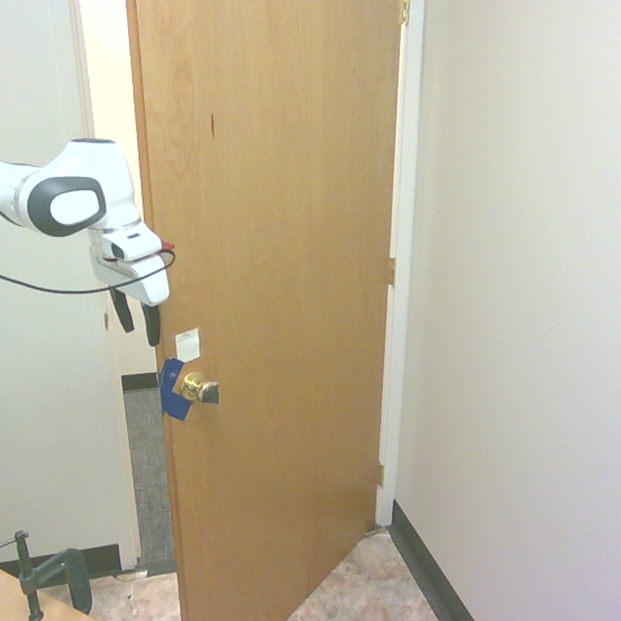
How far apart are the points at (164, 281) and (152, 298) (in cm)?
3.4
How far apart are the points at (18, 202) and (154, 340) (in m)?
0.31
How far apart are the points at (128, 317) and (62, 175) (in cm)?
30.9
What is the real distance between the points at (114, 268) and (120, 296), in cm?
7.6
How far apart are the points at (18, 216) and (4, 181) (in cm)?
6.2
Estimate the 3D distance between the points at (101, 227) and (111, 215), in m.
0.03
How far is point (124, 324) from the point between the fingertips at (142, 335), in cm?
4.4
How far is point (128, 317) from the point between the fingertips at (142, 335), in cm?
4.7
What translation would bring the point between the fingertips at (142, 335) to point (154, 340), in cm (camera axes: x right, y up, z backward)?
3.1, -0.7, 3.8
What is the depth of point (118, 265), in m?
0.85
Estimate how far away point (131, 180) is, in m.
0.79
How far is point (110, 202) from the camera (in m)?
0.77
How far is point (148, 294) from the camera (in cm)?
79.6
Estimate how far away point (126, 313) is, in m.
0.93
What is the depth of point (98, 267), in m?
0.90
